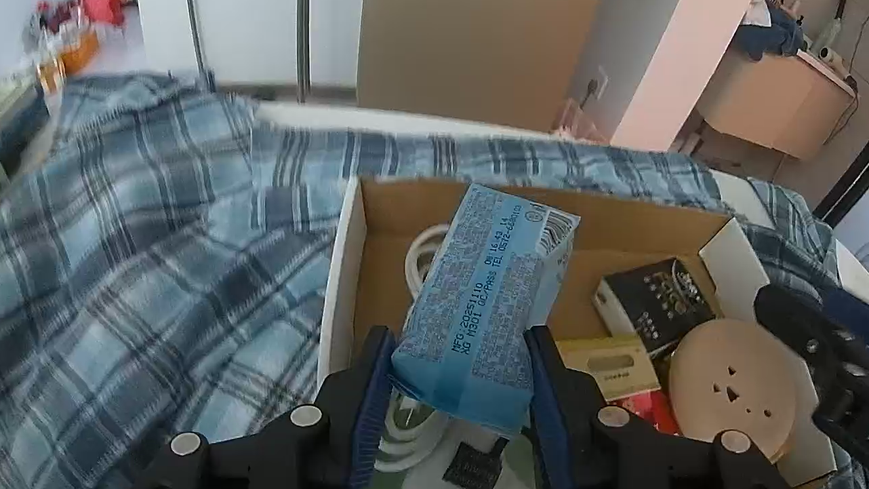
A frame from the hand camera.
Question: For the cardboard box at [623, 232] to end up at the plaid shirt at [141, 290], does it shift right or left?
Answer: left

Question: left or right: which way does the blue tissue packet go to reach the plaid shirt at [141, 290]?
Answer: left

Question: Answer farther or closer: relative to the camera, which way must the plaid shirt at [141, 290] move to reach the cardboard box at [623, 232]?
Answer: farther

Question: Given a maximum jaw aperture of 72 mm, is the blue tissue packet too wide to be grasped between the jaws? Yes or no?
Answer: no

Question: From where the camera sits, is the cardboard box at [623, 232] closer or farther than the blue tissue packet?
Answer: farther

